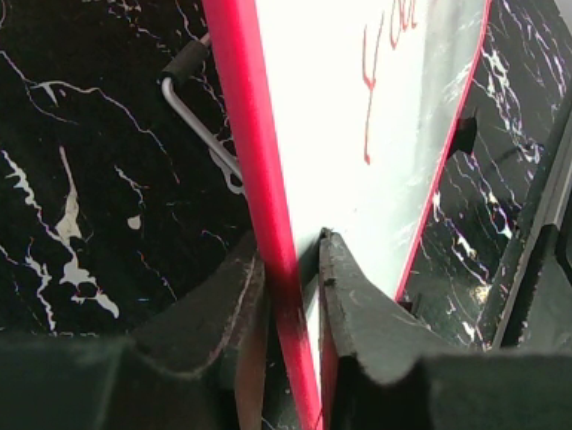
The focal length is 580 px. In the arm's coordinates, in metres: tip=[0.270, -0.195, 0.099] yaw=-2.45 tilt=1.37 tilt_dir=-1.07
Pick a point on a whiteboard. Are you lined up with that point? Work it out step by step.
Whiteboard: at (346, 66)
Spot straight below the gripper: (120, 301)
Error right in the image ≈ -0.012 m, after correcting for the viewing angle (in raw pixels, the point is right of the landing spot)
Error up in the image ≈ 0.034 m
Image right, in the arm's axes = (cos(yaw), sin(yaw)) = (cos(-2.45), sin(-2.45)) = (-0.770, -0.638)
Image up, in the arm's axes = (-sin(yaw), cos(yaw)) = (0.638, -0.770)
Move = error right * image right + error up * image up = -0.012 * (-0.770, -0.638) + 0.034 * (0.638, -0.770) = (0.031, -0.019) m
Target = tip + move = (0.270, -0.195) + (0.031, -0.019) = (0.301, -0.214) m
Distance to move = sqrt(0.031^2 + (-0.019)^2) = 0.036 m
Lined up (within 0.02 m)? 0.036 >= 0.02, so no
